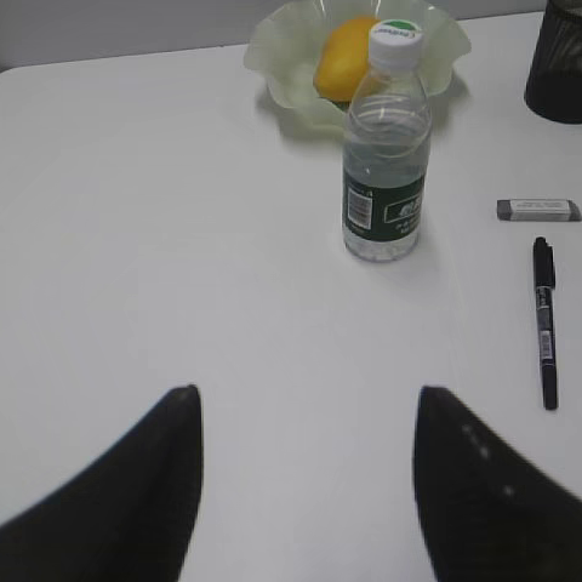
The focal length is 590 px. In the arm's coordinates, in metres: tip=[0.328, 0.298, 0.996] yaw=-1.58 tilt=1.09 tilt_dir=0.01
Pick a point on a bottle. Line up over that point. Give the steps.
Bottle: pixel (388, 114)
Where the gripper would land: below the image
Error right in the image ≈ 0.050 m
Error up in the image ≈ 0.260 m
Image right, in the arm's axes = (cos(yaw), sin(yaw)) = (cos(-1.58), sin(-1.58)) = (-0.009, -1.000)
Image up, in the arm's axes = (-sin(yaw), cos(yaw)) = (1.000, -0.009)
Move = error right × image right + error up × image up = 0.050 × (-0.009, -1.000) + 0.260 × (1.000, -0.009) = (0.260, -0.052) m
Goal = tip + move = (0.328, 0.298) + (0.260, -0.052) = (0.588, 0.246) m
Length of the move = √(0.260² + (-0.052)²) = 0.265 m
Lined up before moving (within 0.02 m)? 0.265 ≥ 0.02, so no
